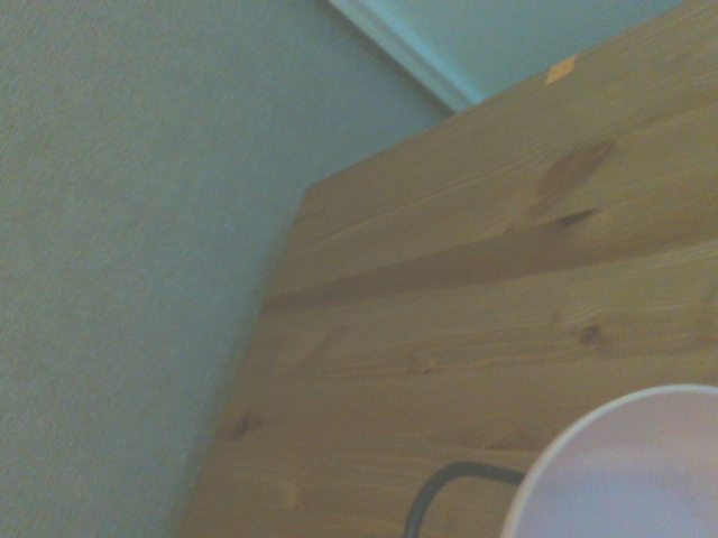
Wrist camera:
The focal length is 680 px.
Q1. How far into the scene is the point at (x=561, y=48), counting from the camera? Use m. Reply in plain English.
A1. Looks like 0.790 m.

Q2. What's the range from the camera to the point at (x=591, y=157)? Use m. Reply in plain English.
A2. Around 0.412 m.

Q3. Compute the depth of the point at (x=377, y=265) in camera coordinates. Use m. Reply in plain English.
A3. 0.548 m from the camera.

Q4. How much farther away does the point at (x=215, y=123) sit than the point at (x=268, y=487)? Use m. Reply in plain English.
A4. About 0.276 m further away.

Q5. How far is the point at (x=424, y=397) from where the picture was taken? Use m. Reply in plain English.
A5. Roughly 0.431 m from the viewpoint.

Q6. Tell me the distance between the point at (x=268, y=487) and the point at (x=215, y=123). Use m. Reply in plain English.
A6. About 0.448 m.

